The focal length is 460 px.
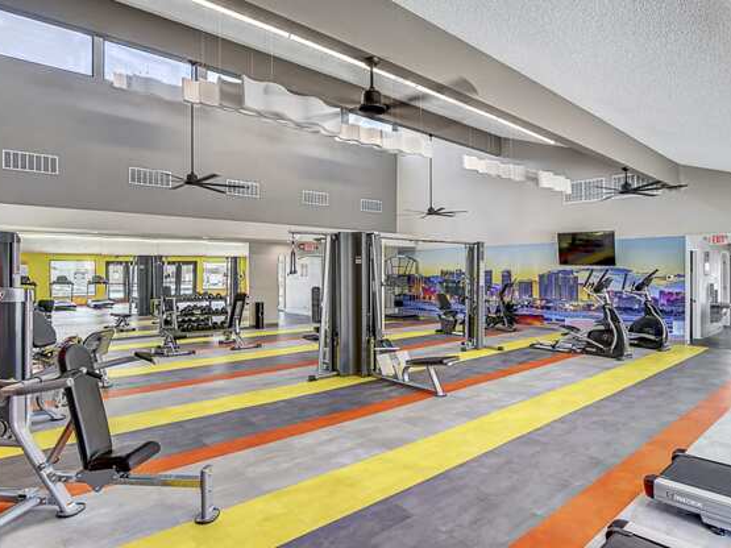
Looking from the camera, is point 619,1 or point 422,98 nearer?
point 619,1

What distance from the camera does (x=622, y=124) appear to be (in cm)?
616

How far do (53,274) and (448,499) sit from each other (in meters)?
14.3

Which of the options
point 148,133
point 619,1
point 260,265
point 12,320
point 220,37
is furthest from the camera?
point 260,265

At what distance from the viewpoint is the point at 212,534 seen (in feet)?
8.98

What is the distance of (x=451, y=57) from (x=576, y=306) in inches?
348

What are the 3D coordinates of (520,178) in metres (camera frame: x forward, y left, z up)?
(9.78, -3.41, 2.09)

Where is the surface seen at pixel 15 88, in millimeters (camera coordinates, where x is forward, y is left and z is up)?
(8740, 6429, 3406)

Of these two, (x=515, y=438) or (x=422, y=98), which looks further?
(x=422, y=98)

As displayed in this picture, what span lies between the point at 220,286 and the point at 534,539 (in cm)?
1508

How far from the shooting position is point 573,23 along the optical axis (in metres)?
3.28

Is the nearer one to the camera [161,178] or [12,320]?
[12,320]

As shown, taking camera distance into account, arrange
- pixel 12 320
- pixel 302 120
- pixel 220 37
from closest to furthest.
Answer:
pixel 12 320
pixel 302 120
pixel 220 37

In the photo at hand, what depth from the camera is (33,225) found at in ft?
28.4

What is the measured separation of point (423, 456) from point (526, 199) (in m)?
9.77

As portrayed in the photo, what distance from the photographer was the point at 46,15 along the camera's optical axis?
286 inches

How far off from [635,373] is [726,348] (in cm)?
351

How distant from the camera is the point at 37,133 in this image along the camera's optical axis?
29.1 ft

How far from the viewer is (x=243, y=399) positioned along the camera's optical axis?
5597mm

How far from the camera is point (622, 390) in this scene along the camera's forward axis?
5.69 metres

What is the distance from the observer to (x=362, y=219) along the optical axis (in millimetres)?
13383

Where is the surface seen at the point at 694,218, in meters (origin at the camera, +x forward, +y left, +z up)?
(9.17, -6.90, 1.17)

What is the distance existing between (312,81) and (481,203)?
689 centimetres
